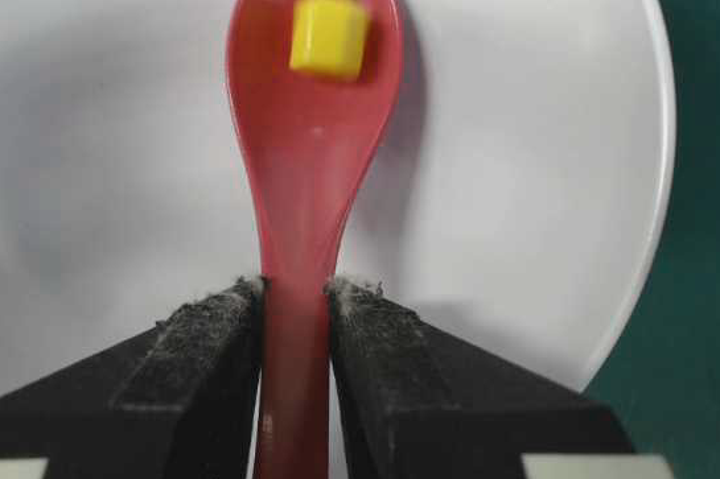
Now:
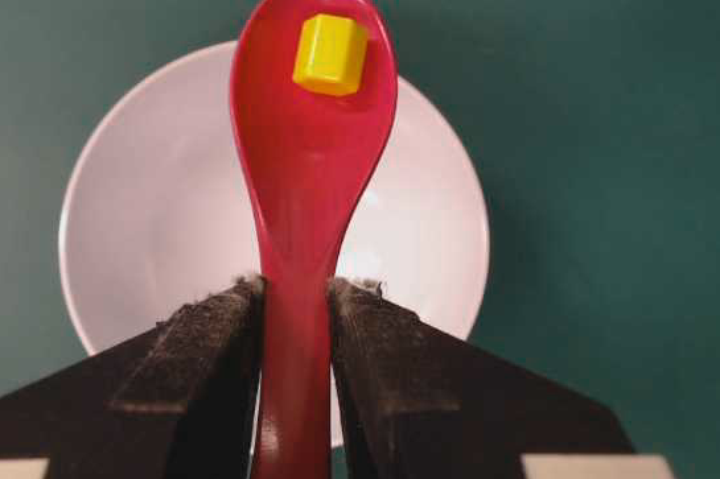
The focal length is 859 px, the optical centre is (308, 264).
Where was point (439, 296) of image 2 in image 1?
[561, 204]
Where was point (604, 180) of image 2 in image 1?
out of view
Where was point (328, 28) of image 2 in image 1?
moved
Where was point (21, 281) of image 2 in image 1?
out of view
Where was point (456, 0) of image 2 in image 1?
out of view
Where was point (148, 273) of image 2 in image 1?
[38, 208]
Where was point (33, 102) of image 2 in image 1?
out of view
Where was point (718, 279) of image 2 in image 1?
out of view
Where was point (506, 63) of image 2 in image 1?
out of view
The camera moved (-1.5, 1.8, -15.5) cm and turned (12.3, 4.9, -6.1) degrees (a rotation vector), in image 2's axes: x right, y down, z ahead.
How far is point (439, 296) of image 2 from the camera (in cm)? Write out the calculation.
Same point in image 1: (561, 204)
Lens distortion: small
Without the rotation = (561, 204) rotated by (-12.3, -4.9, 6.1) degrees = (480, 412)
Shift in y = 412 − 296 = 116 px
Pixels from centre = 412 − 264 = 148 px
Depth = (focal length × move down − pixels from centre × move ahead) / shift = (859 × 1.8 − 148 × (-15.5)) / 116 = (1546.2 − (-2294)) / 116 = 3840.2 / 116 = 33.1 cm
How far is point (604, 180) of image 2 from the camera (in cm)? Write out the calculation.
Same point in image 1: out of view, so can't triangulate
Depth ≈ 38.8 cm
